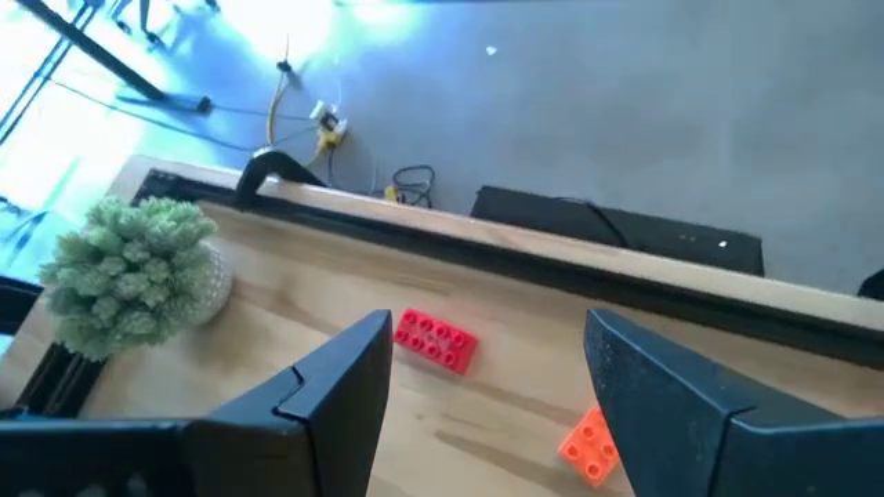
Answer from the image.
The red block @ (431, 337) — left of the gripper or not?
yes
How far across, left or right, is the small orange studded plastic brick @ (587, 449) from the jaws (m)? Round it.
0.08 to the right
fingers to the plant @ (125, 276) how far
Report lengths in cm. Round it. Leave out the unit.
38
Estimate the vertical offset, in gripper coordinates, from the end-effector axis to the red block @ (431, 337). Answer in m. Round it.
0.14 down
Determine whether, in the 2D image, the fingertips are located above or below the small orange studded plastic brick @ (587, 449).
above
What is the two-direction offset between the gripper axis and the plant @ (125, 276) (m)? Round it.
0.28 to the left and 0.09 down
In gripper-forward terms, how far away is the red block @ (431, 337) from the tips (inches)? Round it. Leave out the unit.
9
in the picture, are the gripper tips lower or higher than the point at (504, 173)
lower
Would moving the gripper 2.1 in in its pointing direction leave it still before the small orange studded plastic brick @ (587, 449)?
yes
